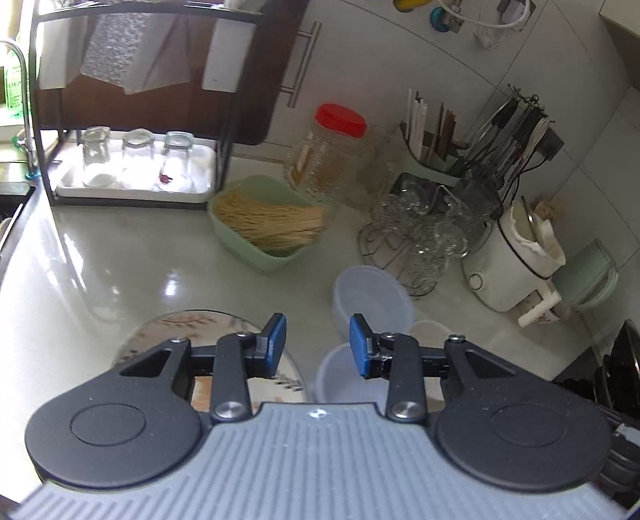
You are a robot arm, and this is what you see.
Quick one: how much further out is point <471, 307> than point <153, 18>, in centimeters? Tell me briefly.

Close to 31.4 cm.

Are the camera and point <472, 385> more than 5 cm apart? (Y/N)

Y

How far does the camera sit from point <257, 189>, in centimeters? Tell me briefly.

Depth: 42.9 cm.

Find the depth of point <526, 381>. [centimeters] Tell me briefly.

About 6.1 cm from the camera.

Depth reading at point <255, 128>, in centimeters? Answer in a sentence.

It's about 43.6 cm away.

